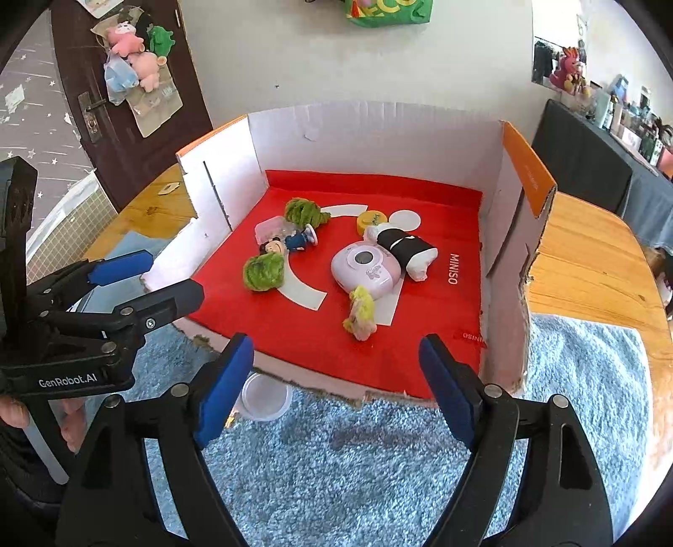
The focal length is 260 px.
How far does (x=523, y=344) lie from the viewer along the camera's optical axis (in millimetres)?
101

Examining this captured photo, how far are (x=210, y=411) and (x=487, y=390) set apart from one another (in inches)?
3.48

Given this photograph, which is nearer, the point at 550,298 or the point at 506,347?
the point at 506,347

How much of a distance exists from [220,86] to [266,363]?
5.243 ft

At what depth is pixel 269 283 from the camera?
0.197 metres

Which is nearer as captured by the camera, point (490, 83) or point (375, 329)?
point (375, 329)

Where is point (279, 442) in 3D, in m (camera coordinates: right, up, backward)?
(-0.034, -0.108, -0.133)

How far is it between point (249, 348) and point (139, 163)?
1.367 m

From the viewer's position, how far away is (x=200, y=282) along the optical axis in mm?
224

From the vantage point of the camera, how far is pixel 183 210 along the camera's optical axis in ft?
1.135

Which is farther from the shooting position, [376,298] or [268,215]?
[268,215]

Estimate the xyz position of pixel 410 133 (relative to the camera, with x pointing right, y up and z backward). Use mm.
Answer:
(72, 128, -214)

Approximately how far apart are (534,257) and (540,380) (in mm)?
91

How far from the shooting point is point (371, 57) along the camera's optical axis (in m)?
0.839

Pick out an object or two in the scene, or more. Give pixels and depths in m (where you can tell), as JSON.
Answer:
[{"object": "blue fuzzy mat", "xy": [358, 471], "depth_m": 0.117}, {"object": "small doll", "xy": [361, 312], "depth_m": 0.160}, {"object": "black-and-white toy", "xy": [406, 248], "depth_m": 0.193}, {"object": "clear round lid", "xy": [266, 398]}]

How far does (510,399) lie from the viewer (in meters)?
0.061

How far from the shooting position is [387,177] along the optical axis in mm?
256

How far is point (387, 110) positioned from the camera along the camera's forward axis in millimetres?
207
